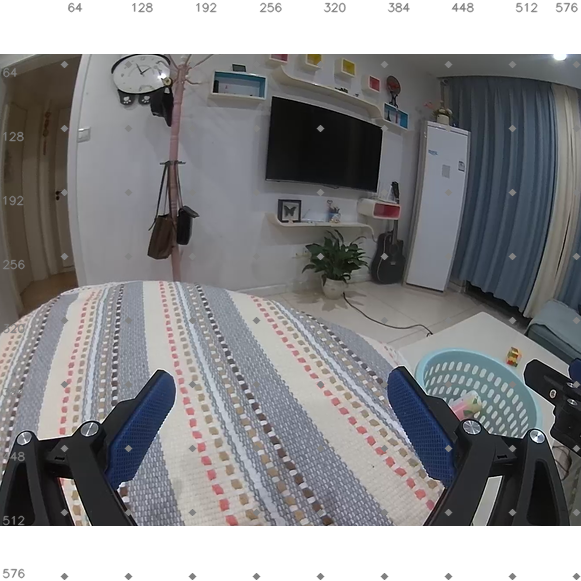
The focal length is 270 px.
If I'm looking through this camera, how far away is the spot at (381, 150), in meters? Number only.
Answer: 2.06
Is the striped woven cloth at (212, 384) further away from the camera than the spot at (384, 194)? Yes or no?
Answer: no
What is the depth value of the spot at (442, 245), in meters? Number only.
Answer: 2.30
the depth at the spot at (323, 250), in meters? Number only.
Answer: 2.03
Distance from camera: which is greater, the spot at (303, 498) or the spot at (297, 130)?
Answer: spot at (297, 130)
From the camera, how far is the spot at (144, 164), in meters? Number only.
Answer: 1.36
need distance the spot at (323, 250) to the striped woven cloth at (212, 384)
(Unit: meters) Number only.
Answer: 1.87
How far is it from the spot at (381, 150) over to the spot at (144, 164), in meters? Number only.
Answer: 1.90
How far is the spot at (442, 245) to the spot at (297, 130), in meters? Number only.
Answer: 1.70
